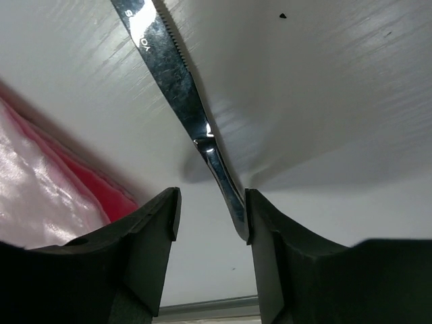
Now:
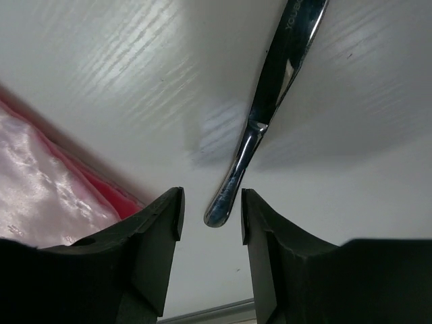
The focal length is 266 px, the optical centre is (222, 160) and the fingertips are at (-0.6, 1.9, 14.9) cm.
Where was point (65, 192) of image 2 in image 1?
[43, 177]
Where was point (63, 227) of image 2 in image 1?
[45, 213]
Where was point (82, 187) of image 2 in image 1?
[60, 173]
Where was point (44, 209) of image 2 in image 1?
[25, 193]
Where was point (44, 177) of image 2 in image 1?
[21, 160]
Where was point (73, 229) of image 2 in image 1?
[55, 216]
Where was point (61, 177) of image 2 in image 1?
[36, 161]
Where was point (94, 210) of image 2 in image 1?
[75, 200]
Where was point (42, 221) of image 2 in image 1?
[24, 205]
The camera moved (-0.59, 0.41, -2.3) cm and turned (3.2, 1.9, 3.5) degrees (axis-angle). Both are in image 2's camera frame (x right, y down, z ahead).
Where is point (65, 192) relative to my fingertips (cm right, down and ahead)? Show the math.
In image 1: (43, 177)
Lens distortion: small
Corrected for the turn = (43, 177) rotated by (-3.2, -1.9, -3.5) degrees = (31, 204)
Shift in x = 31 - 65 = -34 px
Pixels from centre = 31 - 222 = -191 px
Depth = (focal length * move right - pixels from centre * move ahead) / shift = (266 * (-0.59) - (-191) * (-2.3)) / (-34) = (-156.94 - 439.3) / (-34) = -596.24 / (-34) = 17.5 cm
Right of the camera = (x - centre x) * depth / focal length = (65 - 222) * 17.5 / 266 = -10.3 cm
Down from the camera = (y - centre y) * depth / focal length = (192 - 160) * 17.5 / 266 = 2.1 cm
Offset = (right, down, depth) - fingertips = (-10.3, 2.1, 17.5) - (-0.6, 1.9, 14.9) = (-9.7, 0.2, 2.6) cm
Would the fingertips close on that exact spot? no
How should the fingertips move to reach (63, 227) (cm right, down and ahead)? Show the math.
In image 1: (45, 213)
Lens distortion: small
Corrected for the turn = (45, 213) rotated by (-3.2, -1.9, -3.5) degrees = (34, 242)
Shift in x = 34 - 63 = -29 px
Pixels from centre = 34 - 222 = -188 px
Depth = (focal length * move right - pixels from centre * move ahead) / shift = (266 * (-0.59) - (-188) * (-2.3)) / (-29) = (-156.94 - 432.4) / (-29) = -589.34 / (-29) = 20.3 cm
Right of the camera = (x - centre x) * depth / focal length = (63 - 222) * 20.3 / 266 = -12.1 cm
Down from the camera = (y - centre y) * depth / focal length = (227 - 160) * 20.3 / 266 = 5.1 cm
Offset = (right, down, depth) - fingertips = (-12.1, 5.1, 20.3) - (-0.6, 1.9, 14.9) = (-11.5, 3.2, 5.4) cm
Would the fingertips close on that exact spot? no
